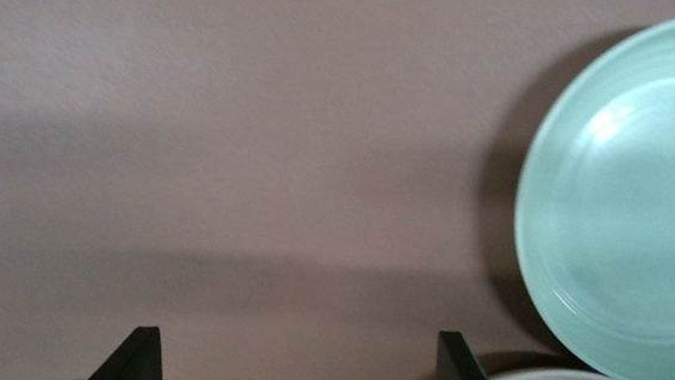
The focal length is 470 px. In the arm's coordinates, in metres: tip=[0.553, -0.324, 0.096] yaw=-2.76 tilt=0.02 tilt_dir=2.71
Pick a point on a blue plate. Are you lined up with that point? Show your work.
Blue plate: at (613, 197)
Spot straight below the gripper: (308, 267)
Offset right in the image ≈ 0.167 m
Offset up in the image ≈ 0.038 m
Image right, in the arm's axes = (cos(yaw), sin(yaw)) = (cos(-2.76), sin(-2.76)) = (-0.928, -0.372)
Image up, in the arm's axes = (-sin(yaw), cos(yaw)) = (0.372, -0.928)
Move = offset right × image right + offset up × image up = 0.167 × (-0.928, -0.372) + 0.038 × (0.372, -0.928) = (-0.141, -0.097) m
New position = tip + move = (0.553, -0.324) + (-0.141, -0.097) = (0.412, -0.421) m
Distance to move = √((-0.141)² + (-0.097)²) = 0.171 m
Lined up (within 0.02 m)? 0.171 ≥ 0.02, so no
